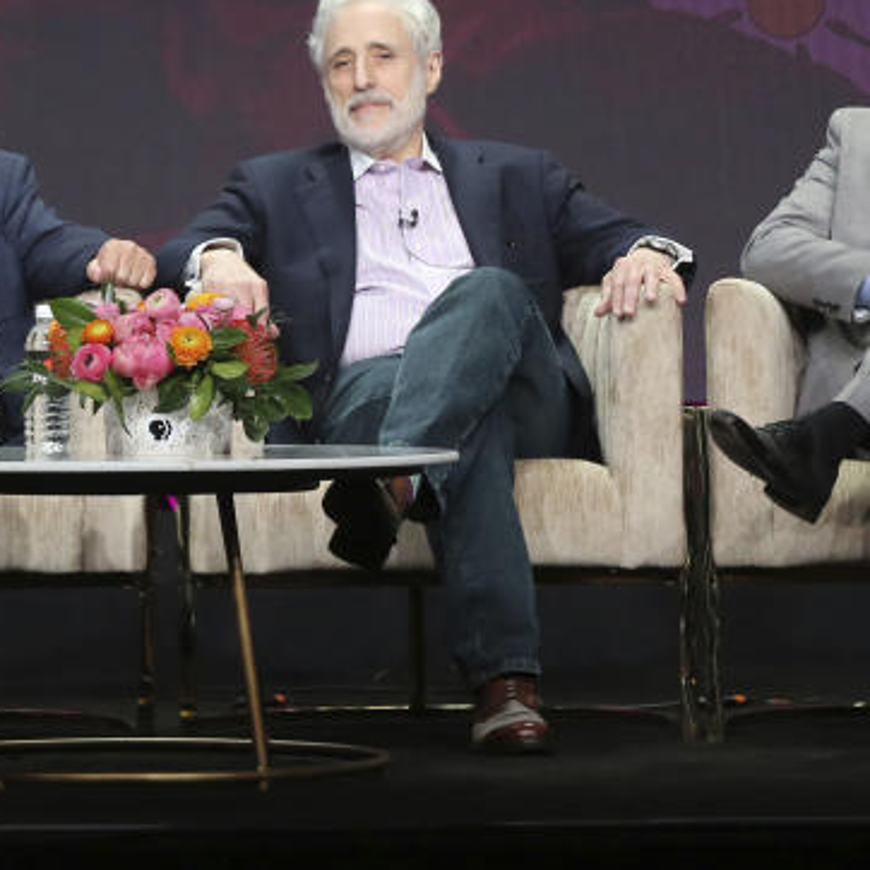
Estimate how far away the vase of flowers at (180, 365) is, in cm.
759.8
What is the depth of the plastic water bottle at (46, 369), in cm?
802.3
